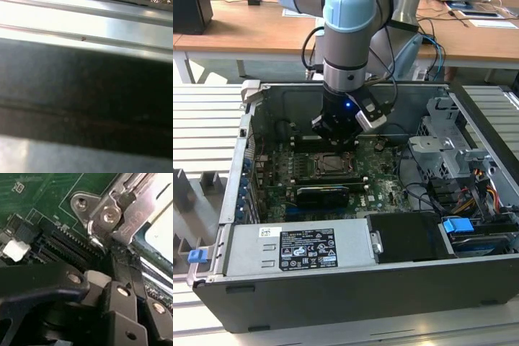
1. How much farther into the scene does point column 67, row 231 lie than point column 11, row 313?
6.3 cm
2. Range to point column 34, row 173?
14.2 cm
3. Estimate the depth separation of point column 16, row 194 relative to point column 60, row 265.
3.2 cm
4. Is point column 8, row 180 less than 6 cm away from where the picture was taken?
no
5. Check whether the distance from the camera to point column 38, row 250 exceeds 7.6 cm.
yes
